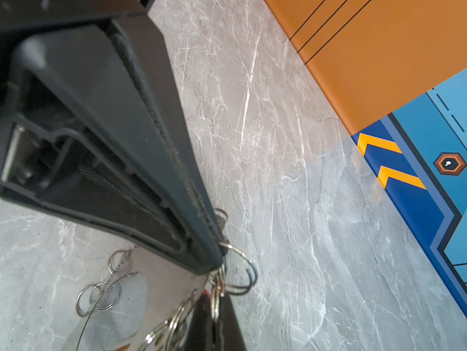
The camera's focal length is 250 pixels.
* **planar TCP move to the pale tag near column 116, row 315 (centimetres; positive means right and up):** (-8.2, -11.9)
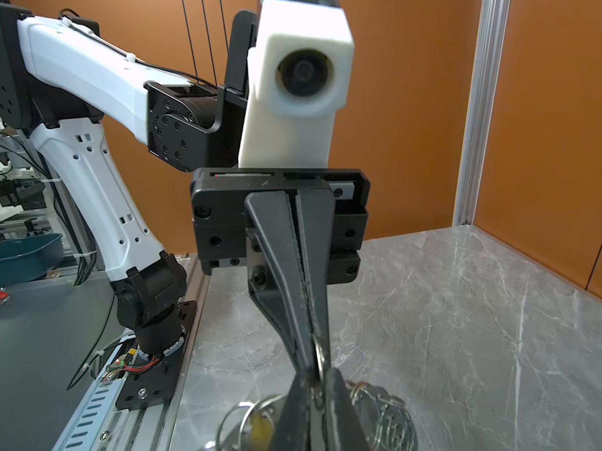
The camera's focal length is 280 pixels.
* **planar TCP move to the yellow-tagged key near column 259, row 430 (centimetres; positive means right and up):** (-3.6, -11.3)
